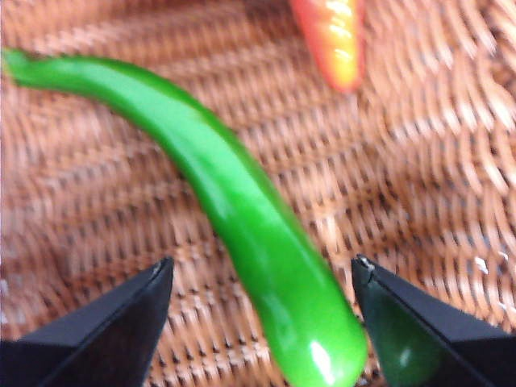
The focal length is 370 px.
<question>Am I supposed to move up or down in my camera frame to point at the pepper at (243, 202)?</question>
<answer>Up.</answer>
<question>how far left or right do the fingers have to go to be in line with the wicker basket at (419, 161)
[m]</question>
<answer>Right 0.055 m.</answer>
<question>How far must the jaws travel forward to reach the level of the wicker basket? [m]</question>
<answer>0.011 m.</answer>
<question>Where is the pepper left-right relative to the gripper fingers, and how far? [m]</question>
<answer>Left 0.007 m.</answer>
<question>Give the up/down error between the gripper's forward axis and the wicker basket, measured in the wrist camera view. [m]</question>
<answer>Up 0.037 m.</answer>
